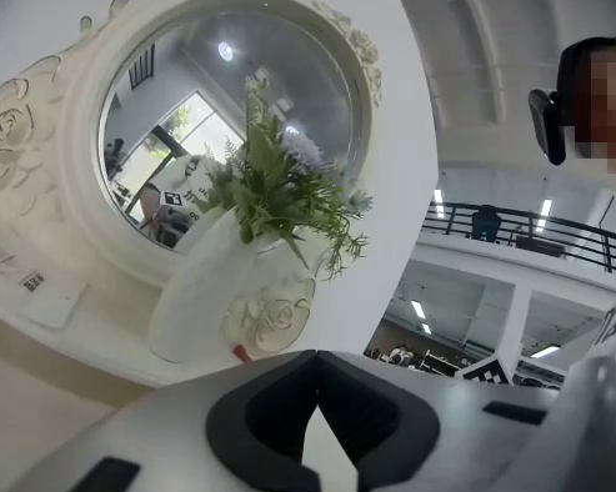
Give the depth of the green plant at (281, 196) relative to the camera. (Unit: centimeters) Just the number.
20.4
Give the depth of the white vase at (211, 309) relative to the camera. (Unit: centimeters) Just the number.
19.2
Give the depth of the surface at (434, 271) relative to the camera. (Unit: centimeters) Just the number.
268.2
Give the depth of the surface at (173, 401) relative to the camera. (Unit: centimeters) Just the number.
4.8
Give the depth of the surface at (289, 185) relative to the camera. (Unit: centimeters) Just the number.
19.8
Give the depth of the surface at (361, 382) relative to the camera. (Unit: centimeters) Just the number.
6.5
